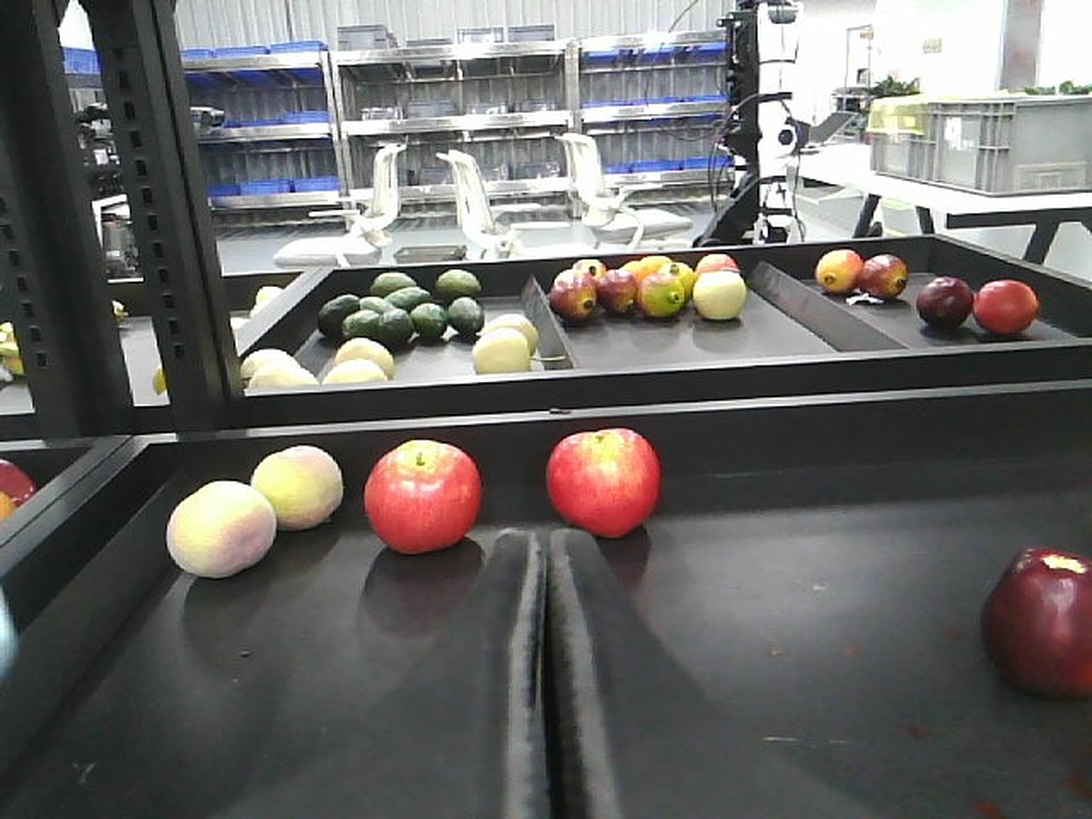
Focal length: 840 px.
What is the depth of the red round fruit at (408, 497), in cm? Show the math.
Actual size: about 9.5 cm
Opposite edges: (364, 497), (480, 497)
Apparent size = 480 - 364 = 116 px
Depth = focal length * actual size / apparent size = 840 * 9.5 / 116 = 68.8 cm
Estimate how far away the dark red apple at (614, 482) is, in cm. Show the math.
Actual size: about 9.4 cm
Opposite edges: (548, 482), (659, 482)
Apparent size = 659 - 548 = 111 px
Depth = focal length * actual size / apparent size = 840 * 9.4 / 111 = 71.1 cm
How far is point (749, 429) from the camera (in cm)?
81.9
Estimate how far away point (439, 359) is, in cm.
123.9
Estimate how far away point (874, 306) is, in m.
1.392
